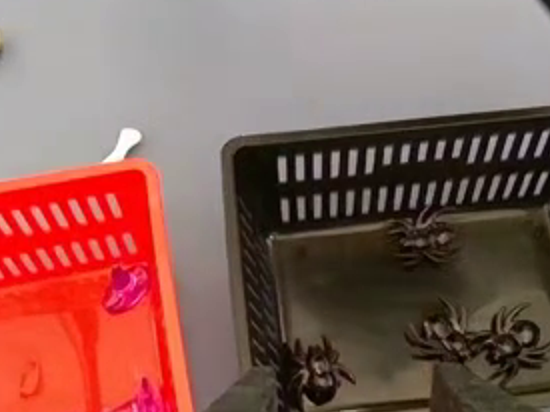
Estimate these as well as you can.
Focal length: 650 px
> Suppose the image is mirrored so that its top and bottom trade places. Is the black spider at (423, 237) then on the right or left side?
right
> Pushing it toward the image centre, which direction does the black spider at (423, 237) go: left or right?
left
